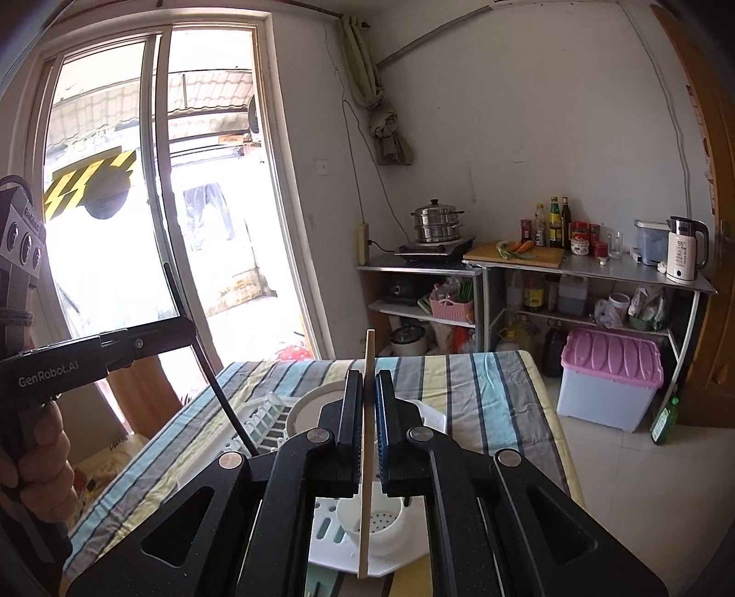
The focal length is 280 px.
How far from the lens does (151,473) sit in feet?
1.11

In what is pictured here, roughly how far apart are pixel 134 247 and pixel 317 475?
4.394ft

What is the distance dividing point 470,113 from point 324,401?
1.65m

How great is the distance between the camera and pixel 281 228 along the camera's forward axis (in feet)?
4.66

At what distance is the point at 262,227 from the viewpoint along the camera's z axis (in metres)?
3.01

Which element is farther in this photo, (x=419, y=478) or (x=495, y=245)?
(x=495, y=245)

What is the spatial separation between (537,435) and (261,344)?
245.9 cm

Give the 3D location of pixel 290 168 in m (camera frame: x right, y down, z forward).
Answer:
(-0.382, -0.706, 1.273)

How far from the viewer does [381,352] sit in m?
1.83

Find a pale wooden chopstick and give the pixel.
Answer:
[369, 354]

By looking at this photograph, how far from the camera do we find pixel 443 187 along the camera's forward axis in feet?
5.14

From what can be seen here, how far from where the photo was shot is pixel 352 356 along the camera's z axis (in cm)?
172.2

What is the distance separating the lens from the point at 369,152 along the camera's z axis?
153.7cm

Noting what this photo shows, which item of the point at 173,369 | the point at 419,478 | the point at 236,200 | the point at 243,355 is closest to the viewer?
the point at 419,478

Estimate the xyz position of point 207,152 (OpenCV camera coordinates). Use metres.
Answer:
(-1.755, -1.732, 2.438)

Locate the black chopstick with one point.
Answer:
(215, 381)

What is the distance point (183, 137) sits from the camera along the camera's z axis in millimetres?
2074

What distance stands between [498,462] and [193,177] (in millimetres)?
3321

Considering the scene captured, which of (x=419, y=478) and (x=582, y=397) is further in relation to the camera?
(x=582, y=397)
